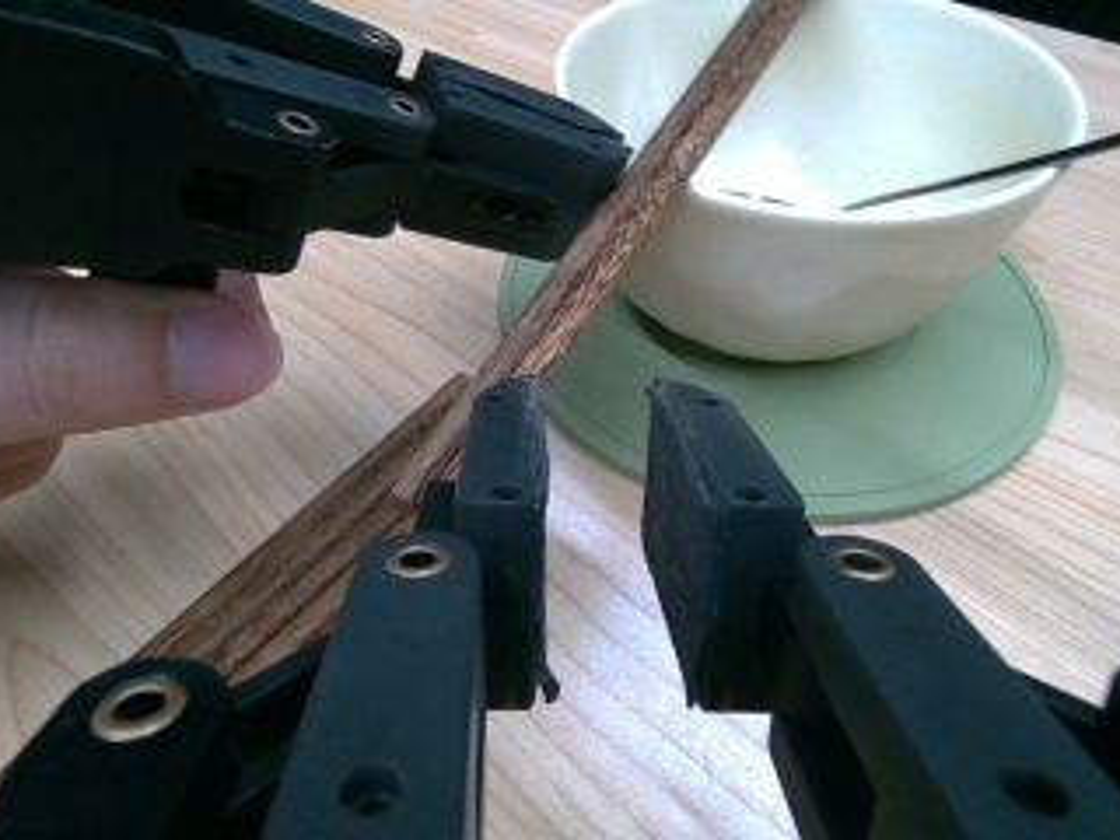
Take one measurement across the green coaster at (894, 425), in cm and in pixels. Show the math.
Actual span: about 13.5 cm
Edges: (559, 425), (1057, 376)
Apparent span = sqrt((1057 - 559)^2 + (425 - 376)^2) = 500 px
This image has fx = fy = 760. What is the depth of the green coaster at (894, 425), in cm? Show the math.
Depth = focal length * actual span / apparent span = 760 * 13.5 / 500 = 20.5 cm
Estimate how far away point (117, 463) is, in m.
0.20
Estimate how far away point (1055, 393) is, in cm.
20.0
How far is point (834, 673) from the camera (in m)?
0.06
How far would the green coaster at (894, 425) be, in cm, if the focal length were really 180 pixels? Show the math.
Depth = focal length * actual span / apparent span = 180 * 13.5 / 500 = 4.9 cm
